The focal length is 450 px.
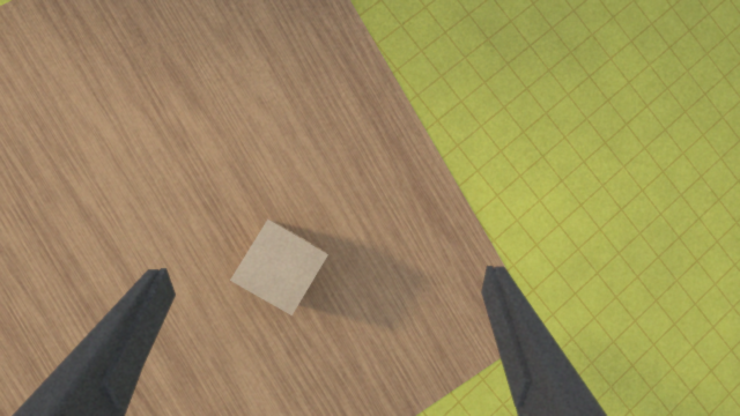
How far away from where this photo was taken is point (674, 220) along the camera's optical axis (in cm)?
26.4

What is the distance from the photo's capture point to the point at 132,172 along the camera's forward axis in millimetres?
224

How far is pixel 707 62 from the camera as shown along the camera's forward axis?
0.27 metres

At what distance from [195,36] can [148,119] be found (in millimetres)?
49

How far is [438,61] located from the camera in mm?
250

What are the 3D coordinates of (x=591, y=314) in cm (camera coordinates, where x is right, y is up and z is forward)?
(12.5, -6.0, 25.4)

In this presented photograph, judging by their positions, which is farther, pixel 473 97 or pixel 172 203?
pixel 473 97

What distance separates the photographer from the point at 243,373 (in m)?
0.23

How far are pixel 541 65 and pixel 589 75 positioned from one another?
30mm

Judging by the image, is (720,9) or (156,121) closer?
(156,121)

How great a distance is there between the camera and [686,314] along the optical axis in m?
0.26

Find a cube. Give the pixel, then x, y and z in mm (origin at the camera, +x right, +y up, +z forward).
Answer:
(279,267), at (-40, -27, 201)

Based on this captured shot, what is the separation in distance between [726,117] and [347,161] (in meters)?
0.23

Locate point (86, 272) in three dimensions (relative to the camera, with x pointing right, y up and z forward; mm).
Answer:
(-138, -31, 219)

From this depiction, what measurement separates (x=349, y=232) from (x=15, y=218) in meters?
0.16

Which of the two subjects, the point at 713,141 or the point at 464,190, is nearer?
the point at 464,190

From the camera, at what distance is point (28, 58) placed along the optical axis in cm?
22.1

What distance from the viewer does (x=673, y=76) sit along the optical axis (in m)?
0.27
